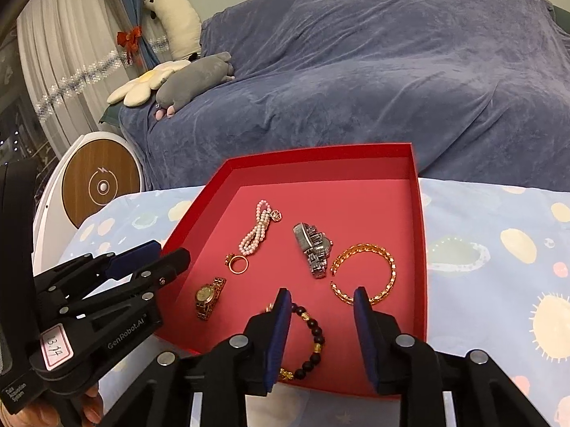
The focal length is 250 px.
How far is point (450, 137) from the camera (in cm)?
59.0
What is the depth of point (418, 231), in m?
0.186
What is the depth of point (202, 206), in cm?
27.3
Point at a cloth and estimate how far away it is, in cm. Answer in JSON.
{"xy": [522, 266], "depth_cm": 17.3}
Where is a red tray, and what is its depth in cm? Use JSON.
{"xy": [360, 193], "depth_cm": 27.8}
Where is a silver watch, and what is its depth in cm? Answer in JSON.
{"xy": [315, 245], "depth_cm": 22.2}
